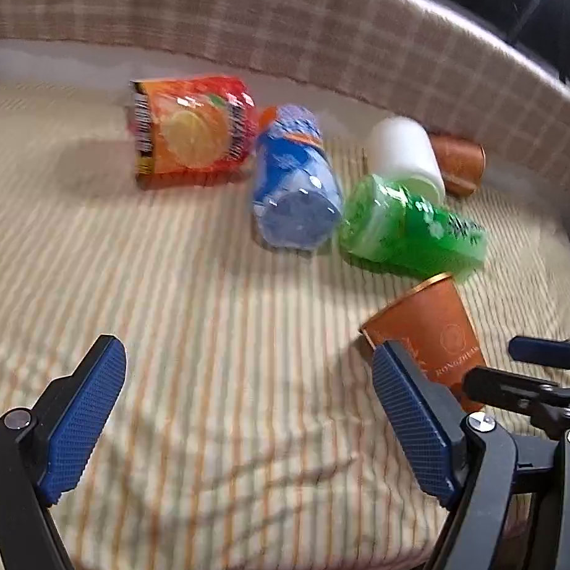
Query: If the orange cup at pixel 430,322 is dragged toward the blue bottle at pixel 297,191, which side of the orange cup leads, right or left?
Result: left
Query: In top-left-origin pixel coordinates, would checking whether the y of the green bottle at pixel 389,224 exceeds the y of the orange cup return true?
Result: no
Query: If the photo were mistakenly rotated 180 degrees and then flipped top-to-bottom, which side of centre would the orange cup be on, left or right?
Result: left
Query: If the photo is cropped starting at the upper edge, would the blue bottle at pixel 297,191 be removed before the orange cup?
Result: yes
